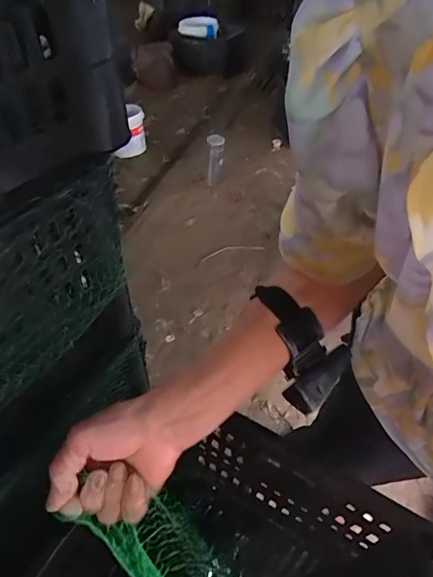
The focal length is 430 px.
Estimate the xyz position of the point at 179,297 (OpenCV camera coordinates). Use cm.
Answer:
(-11.7, 2.9, 135.8)

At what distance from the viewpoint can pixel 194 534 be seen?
1.035 feet

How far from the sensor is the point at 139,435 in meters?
0.337

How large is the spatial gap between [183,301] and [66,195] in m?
1.055

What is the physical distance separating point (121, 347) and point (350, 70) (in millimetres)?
355

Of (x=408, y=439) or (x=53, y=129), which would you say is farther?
(x=408, y=439)

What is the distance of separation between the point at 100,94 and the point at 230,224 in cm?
141.5

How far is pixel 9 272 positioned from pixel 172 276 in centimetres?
110.3

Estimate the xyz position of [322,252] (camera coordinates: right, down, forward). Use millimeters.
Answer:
(86, -29, 348)

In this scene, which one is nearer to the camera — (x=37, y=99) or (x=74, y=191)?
(x=37, y=99)

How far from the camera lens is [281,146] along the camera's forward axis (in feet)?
6.421

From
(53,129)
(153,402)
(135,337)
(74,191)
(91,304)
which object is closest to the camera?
(53,129)

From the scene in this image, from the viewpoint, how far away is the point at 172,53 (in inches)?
98.15

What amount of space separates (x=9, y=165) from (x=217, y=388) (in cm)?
22.1

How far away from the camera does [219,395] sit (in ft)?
1.164

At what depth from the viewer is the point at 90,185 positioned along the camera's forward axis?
12.47 inches

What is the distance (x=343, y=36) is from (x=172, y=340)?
110.8 cm

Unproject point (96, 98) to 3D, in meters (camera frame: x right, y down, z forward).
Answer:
(-0.075, -0.119, 0.270)

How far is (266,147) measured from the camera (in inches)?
76.44

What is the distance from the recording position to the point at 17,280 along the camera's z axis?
0.308m

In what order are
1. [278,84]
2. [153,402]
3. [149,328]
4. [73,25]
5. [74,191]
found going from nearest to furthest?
1. [73,25]
2. [74,191]
3. [153,402]
4. [149,328]
5. [278,84]

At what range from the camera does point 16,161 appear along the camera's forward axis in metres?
0.254

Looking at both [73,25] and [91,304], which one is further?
[91,304]
